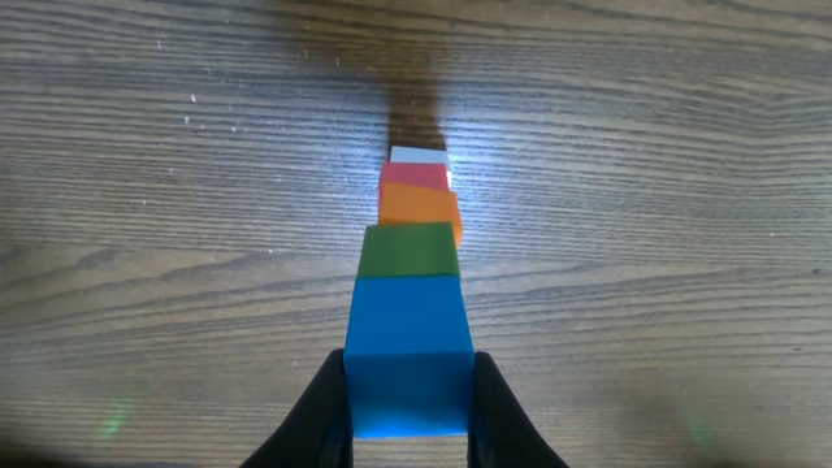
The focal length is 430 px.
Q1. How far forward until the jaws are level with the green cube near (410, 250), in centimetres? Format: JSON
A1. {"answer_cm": 2.3}

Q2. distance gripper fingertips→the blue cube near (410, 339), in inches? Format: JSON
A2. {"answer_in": 0.7}

